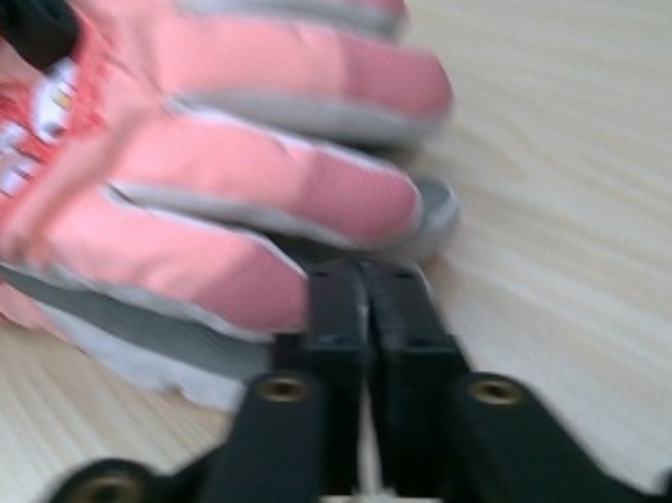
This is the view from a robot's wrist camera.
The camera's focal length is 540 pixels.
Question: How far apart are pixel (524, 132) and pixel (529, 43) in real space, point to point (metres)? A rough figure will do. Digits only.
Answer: 0.06

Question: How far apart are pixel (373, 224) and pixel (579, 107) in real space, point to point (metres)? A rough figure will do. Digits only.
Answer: 0.15

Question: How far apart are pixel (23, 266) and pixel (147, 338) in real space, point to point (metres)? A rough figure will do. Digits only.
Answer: 0.04

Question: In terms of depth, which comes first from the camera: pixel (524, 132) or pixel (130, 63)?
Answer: pixel (130, 63)

